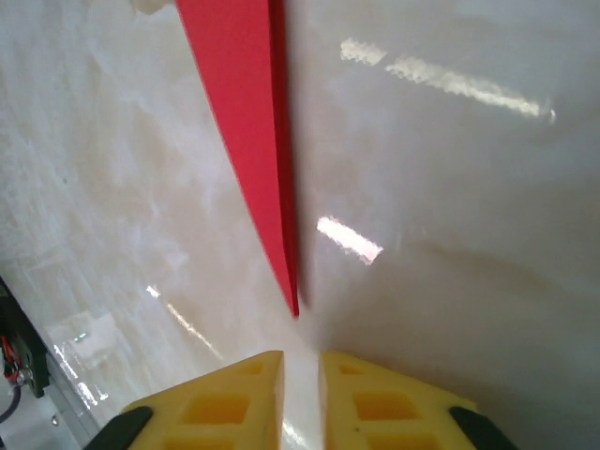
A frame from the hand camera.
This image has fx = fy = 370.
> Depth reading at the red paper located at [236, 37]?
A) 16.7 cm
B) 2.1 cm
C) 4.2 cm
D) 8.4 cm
D
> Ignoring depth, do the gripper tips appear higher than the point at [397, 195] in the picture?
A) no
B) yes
A
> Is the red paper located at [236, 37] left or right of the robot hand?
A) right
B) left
B
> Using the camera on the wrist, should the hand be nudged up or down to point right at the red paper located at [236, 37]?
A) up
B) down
A
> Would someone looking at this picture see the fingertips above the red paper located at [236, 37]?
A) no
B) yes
A
